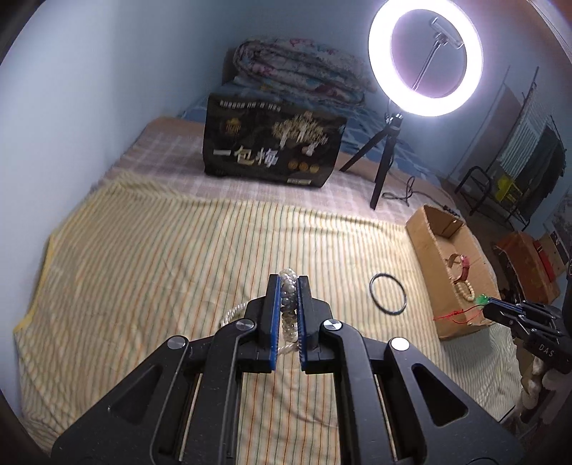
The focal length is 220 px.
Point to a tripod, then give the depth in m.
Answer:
(384, 168), 0.414 m

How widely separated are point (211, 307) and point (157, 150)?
0.350 meters

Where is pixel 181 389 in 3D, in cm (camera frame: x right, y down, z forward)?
(-3.3, 5.1, 4.9)

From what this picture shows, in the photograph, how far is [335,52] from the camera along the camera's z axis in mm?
815

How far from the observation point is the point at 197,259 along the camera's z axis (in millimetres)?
255

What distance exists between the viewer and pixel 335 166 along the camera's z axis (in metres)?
0.516

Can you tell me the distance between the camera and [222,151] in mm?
345

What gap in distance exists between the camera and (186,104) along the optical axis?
24.08 inches

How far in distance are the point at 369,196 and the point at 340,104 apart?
2.651ft

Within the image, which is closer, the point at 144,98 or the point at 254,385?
the point at 254,385

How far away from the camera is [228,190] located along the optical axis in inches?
14.11

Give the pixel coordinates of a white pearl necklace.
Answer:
[289, 304]

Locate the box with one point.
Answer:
(425, 247)

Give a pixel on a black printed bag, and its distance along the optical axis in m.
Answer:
(272, 150), 0.363 m

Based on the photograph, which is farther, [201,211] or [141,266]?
[201,211]

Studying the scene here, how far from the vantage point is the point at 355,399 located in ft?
0.141

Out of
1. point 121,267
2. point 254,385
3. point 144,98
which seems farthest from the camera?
point 144,98

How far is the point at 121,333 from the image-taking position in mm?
165

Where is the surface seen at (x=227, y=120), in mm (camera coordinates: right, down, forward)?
(-94, -167, 314)

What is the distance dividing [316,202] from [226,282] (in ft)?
0.732

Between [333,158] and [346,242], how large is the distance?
155 millimetres
